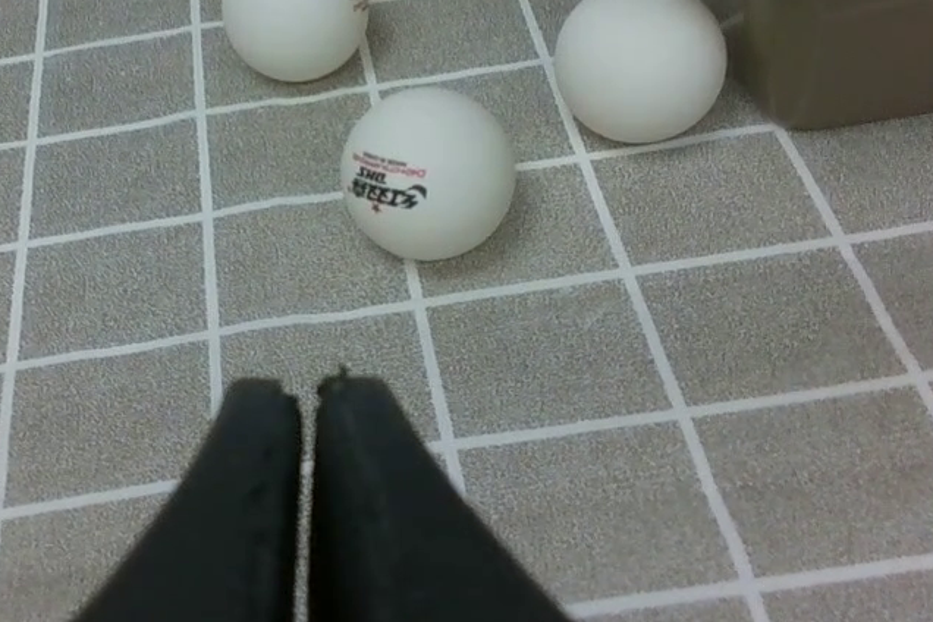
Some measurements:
The table tennis balls — depth, in mm? Roughly is fine.

296

What does one of the table tennis balls measure across, in mm? Roughly is fine.

41

